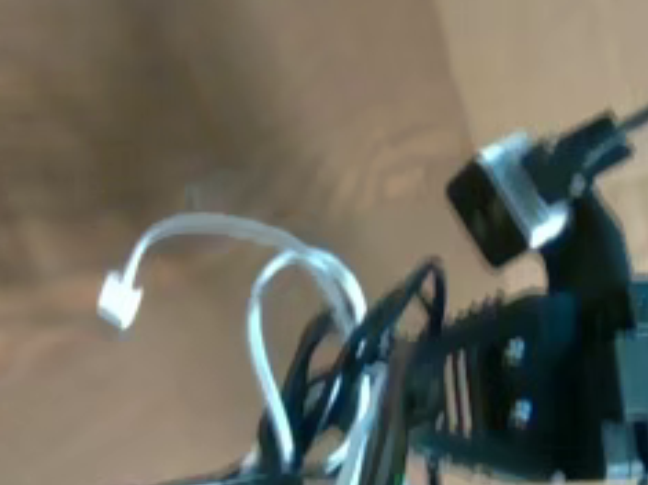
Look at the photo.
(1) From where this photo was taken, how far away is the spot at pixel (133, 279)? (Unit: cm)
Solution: About 42.1cm from the camera.
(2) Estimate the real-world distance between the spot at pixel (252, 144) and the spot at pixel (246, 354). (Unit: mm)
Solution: Somewhere around 132mm.
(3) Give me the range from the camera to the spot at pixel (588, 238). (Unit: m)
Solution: About 0.311m from the camera.
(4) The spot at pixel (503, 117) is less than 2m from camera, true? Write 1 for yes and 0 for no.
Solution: 1
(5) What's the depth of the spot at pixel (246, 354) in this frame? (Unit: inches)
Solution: It's about 19.6in away.
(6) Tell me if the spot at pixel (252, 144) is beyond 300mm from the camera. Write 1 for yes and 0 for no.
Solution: 1
